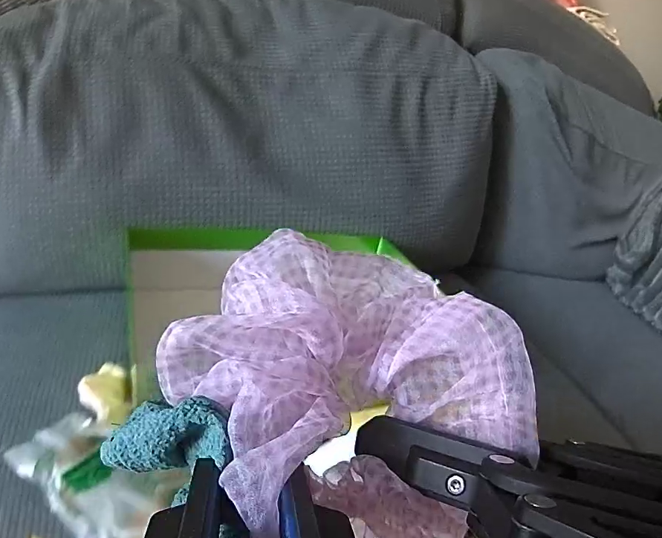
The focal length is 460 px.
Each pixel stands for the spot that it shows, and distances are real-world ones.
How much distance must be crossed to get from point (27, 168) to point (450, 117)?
0.45 meters

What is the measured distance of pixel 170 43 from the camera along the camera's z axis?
378 mm

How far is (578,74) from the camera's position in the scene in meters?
0.73

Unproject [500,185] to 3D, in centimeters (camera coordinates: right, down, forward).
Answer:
(24.4, -12.5, 62.1)

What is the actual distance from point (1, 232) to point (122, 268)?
12.9cm

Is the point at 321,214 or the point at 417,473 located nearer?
the point at 417,473

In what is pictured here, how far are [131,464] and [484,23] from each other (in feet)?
2.54

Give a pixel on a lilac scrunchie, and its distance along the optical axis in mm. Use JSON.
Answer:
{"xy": [328, 359], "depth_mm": 120}

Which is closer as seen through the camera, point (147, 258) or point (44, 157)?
point (44, 157)

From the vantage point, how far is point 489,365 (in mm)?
121

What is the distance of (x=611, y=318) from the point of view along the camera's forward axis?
0.64 metres

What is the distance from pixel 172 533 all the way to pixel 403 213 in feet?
1.53

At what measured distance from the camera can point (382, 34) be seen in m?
0.48

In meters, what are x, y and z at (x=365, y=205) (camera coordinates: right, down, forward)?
(0.038, -0.069, 0.490)

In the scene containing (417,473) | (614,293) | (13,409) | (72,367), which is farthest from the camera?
(614,293)

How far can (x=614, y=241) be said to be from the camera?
0.70m

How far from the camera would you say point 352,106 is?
1.511 ft

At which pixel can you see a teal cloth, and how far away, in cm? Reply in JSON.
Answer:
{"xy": [165, 441], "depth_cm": 10.5}

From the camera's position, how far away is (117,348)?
0.36 metres

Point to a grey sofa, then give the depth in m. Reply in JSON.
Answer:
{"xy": [195, 129], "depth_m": 0.397}
